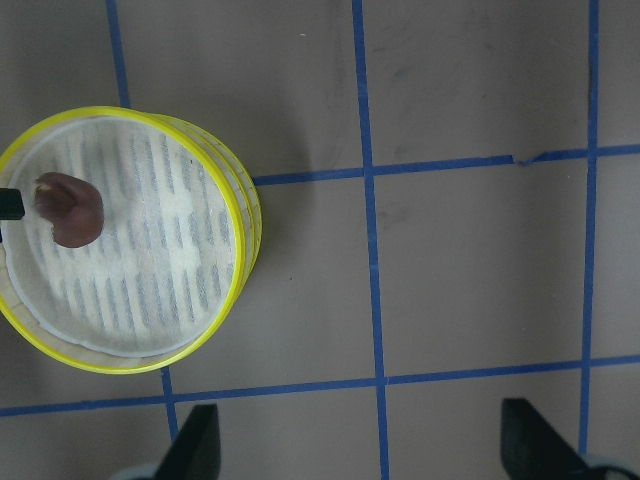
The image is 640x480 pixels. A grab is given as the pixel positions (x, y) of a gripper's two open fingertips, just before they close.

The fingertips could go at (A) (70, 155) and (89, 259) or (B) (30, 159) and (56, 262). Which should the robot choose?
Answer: A

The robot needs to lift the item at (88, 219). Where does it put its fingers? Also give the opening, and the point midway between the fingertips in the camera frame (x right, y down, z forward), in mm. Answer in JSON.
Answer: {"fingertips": [[63, 163], [89, 251]], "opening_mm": 76, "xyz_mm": [-206, -26, 391]}

